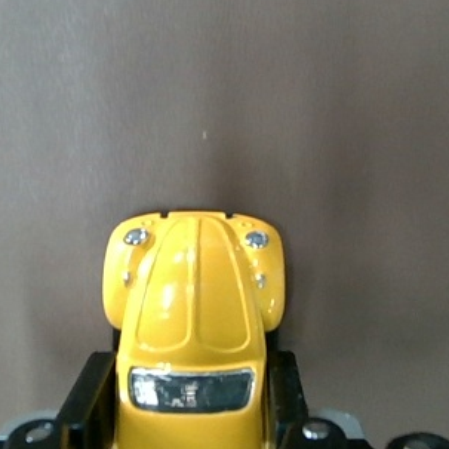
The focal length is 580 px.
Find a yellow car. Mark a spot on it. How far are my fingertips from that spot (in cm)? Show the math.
Where the fingertips would meet: pixel (190, 382), depth ≈ 16.4 cm
Yellow car: pixel (194, 277), depth ≈ 13.5 cm
Ahead = object depth - fingertip depth = 13.5 - 16.4 = -2.9 cm
Right of the fingertips ≈ 0.3 cm
Down from the fingertips ≈ -3.6 cm
Straight-line distance = sqrt(ahead^2 + right^2 + down^2) = sqrt((-2.9)^2 + 0.3^2 + (-3.6)^2) = 4.6 cm
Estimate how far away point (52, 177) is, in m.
0.15
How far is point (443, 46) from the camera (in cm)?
15.6
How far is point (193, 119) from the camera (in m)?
0.15
